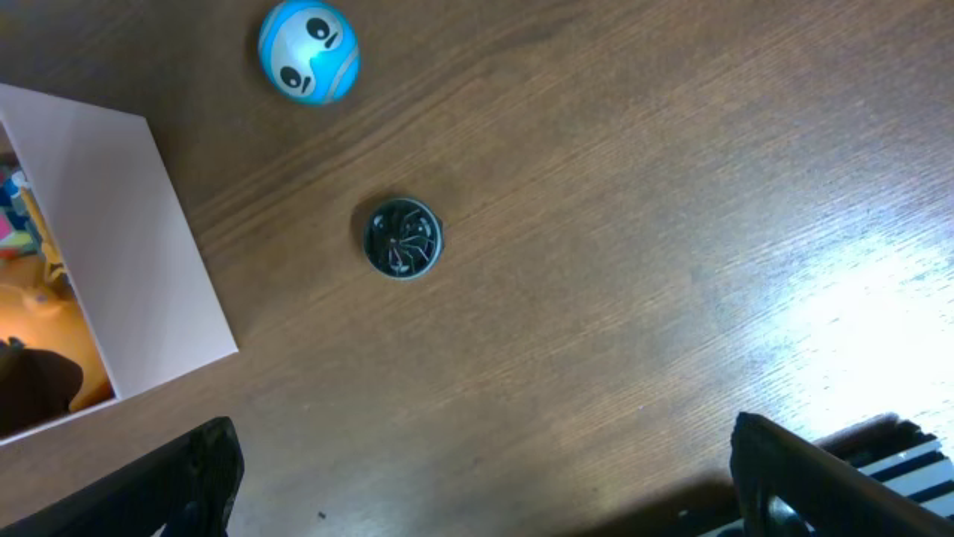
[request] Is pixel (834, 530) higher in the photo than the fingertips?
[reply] No.
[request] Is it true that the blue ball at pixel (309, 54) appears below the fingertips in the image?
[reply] No.
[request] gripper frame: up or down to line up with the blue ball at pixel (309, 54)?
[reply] Up.
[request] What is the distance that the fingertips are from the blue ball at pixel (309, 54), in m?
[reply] 0.256 metres.
